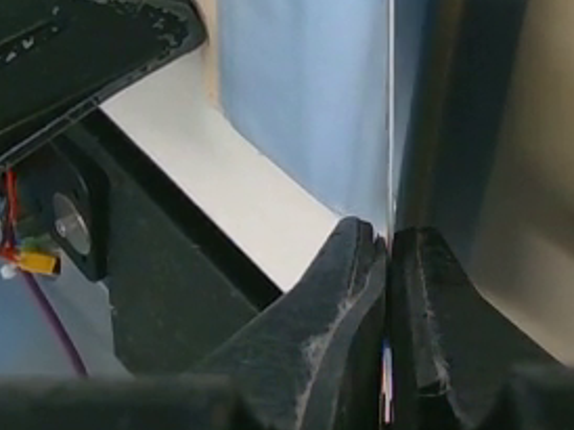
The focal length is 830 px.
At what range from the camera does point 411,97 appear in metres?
0.16

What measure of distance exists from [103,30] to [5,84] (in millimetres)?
28

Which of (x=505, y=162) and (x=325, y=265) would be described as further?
(x=505, y=162)

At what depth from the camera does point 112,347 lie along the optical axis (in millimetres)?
424

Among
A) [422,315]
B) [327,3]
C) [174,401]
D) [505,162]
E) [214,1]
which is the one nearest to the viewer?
[174,401]

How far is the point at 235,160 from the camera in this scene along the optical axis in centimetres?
25.1

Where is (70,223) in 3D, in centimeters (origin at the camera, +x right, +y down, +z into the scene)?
(-9.2, 0.3, 37.4)

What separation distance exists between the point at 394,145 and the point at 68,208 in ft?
0.74

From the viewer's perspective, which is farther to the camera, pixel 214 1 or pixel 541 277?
pixel 214 1

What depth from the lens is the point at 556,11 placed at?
0.13 metres

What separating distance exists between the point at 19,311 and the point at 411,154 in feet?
1.41

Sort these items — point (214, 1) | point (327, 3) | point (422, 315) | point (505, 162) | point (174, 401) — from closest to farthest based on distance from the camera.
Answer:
point (174, 401) → point (422, 315) → point (505, 162) → point (327, 3) → point (214, 1)

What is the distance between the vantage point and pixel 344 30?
17.5 centimetres

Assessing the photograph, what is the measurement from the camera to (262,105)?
0.696 ft

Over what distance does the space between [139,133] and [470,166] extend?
0.537 feet

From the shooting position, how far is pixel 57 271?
0.44 m

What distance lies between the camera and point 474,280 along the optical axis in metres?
0.17

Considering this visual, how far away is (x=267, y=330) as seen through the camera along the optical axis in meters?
0.09

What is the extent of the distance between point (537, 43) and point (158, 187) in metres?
0.19

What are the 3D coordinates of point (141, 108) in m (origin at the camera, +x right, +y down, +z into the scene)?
(-0.049, -0.037, 0.289)

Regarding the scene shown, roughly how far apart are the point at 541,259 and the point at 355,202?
0.05 metres

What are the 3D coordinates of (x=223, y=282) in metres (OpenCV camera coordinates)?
(-0.021, 0.022, 0.291)
